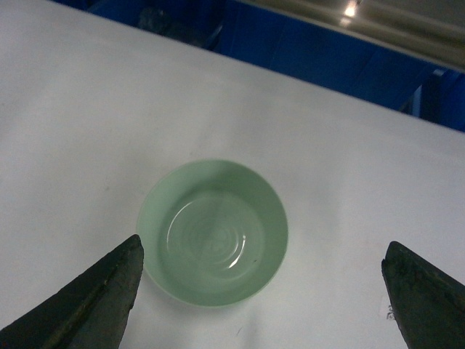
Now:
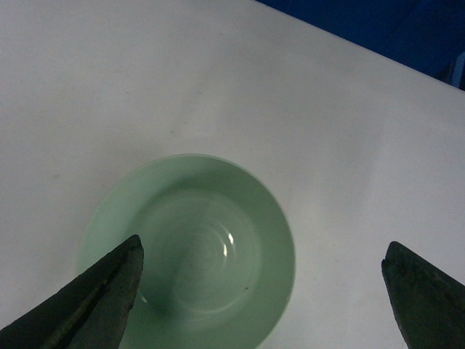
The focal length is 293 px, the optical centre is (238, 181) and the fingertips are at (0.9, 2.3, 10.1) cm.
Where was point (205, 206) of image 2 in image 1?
[219, 203]
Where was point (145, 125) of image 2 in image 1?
[171, 149]
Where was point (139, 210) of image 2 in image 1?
[170, 207]
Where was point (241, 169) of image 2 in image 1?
[246, 170]
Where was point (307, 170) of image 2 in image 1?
[295, 175]
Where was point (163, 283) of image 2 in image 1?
[192, 260]
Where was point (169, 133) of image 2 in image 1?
[189, 154]
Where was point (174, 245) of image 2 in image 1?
[198, 232]
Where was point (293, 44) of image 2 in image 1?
[279, 90]
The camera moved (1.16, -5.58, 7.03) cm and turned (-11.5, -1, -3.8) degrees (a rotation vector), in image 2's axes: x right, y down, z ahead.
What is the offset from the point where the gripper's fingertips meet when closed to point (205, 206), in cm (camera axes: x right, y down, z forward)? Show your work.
Same point in image 1: (219, 203)
Lens distortion: small
Corrected for the turn = (219, 203) rotated by (11.5, 1, 3.8) degrees = (225, 143)
Disparity in y = 143 − 206 = -63 px
Pixels from centre = 143 − 181 = -38 px
Depth = (focal length × move down − pixels from centre × move ahead) / disparity = (293 × (-5.58) − (-38) × 7.03) / (-63) = (-1634.94 − (-267.14)) / (-63) = -1367.8 / (-63) = 21.7 cm
Right of the camera = (x − centre x) × depth / focal length = (205 − 238) × 21.7 / 293 = -2.4 cm
Down from the camera = (y − centre y) × depth / focal length = (206 − 181) × 21.7 / 293 = 1.9 cm
Offset = (right, down, depth) − fingertips = (-2.4, 1.9, 21.7) − (0.9, 2.3, 10.1) = (-3.3, -0.4, 11.6) cm
Between the fingers? no
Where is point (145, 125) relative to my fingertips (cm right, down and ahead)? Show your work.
Same point in image 1: (171, 149)
Lens distortion: small
Corrected for the turn = (171, 149) rotated by (11.5, 1, 3.8) degrees = (178, 83)
Disparity in y = 83 − 125 = -42 px
Pixels from centre = 83 − 181 = -98 px
Depth = (focal length × move down − pixels from centre × move ahead) / disparity = (293 × (-5.58) − (-98) × 7.03) / (-42) = (-1634.94 − (-688.94)) / (-42) = -946 / (-42) = 22.5 cm
Right of the camera = (x − centre x) × depth / focal length = (145 − 238) × 22.5 / 293 = -7.1 cm
Down from the camera = (y − centre y) × depth / focal length = (125 − 181) × 22.5 / 293 = -4.3 cm
Offset = (right, down, depth) − fingertips = (-7.1, -4.3, 22.5) − (0.9, 2.3, 10.1) = (-8.0, -6.6, 12.4) cm
Between the fingers? no
